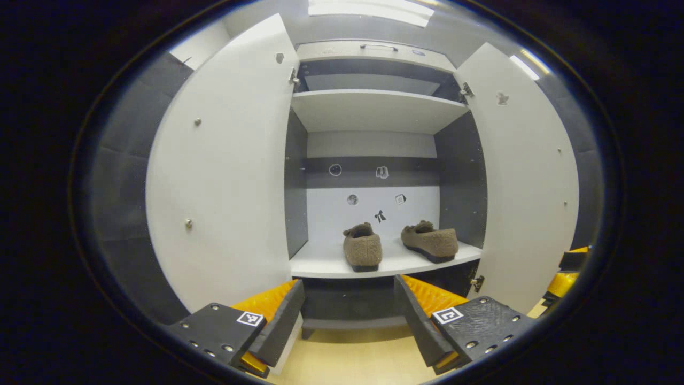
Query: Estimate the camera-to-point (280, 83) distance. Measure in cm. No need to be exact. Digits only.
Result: 27
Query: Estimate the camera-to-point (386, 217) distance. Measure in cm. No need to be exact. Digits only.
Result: 62
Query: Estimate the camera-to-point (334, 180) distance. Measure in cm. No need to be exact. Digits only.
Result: 63
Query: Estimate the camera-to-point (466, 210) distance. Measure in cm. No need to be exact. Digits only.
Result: 43
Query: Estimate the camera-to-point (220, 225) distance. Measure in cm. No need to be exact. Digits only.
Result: 15
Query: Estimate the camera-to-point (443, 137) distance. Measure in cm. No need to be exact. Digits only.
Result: 53
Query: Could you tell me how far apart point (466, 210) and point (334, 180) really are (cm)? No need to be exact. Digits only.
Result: 48
